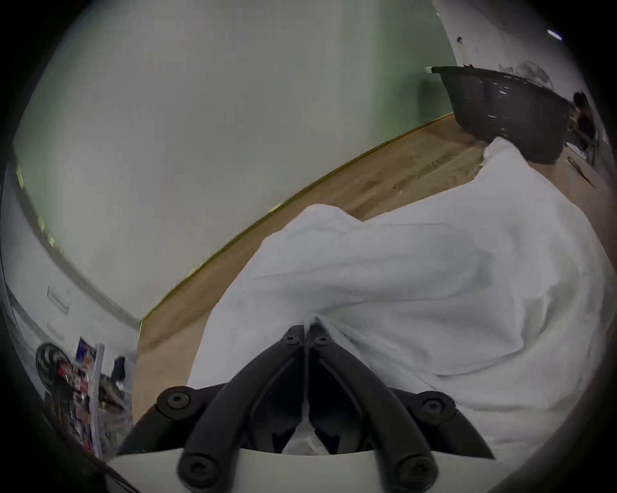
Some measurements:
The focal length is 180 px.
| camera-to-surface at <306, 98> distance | 22 centimetres |
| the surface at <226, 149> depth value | 22 centimetres |
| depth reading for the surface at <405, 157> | 27 centimetres |
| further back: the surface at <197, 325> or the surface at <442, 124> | The surface at <442, 124> |
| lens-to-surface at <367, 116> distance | 28 centimetres |
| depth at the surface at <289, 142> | 25 centimetres |
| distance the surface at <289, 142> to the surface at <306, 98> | 8 centimetres |
